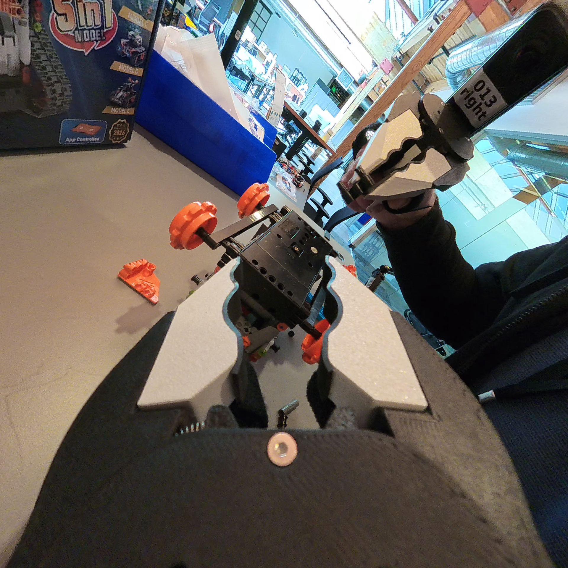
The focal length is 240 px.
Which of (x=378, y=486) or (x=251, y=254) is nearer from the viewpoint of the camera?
(x=378, y=486)

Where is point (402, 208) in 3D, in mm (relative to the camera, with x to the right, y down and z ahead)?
(114, -72, 229)

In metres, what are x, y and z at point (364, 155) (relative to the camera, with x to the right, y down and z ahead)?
(0.060, -0.095, 0.177)

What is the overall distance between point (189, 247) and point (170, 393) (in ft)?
0.410

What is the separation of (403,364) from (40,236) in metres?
0.256

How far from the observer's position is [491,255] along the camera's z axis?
3.296 metres

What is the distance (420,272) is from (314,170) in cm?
410.4

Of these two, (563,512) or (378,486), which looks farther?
(563,512)

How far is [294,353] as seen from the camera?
0.287m

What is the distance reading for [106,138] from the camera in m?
0.280

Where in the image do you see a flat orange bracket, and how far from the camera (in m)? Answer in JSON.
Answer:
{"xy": [140, 278], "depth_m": 0.213}

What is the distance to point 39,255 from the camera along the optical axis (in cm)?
17.4

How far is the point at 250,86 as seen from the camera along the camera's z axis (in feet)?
15.647

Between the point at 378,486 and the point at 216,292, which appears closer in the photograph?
the point at 378,486

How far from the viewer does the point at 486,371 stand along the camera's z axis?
0.900 ft

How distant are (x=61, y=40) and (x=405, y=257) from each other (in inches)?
16.43

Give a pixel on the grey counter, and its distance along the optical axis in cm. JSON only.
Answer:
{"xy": [67, 239], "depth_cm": 19.5}

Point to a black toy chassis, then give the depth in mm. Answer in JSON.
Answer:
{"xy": [282, 264], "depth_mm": 179}

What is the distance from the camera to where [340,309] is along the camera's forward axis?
0.306ft

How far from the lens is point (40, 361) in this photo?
141mm
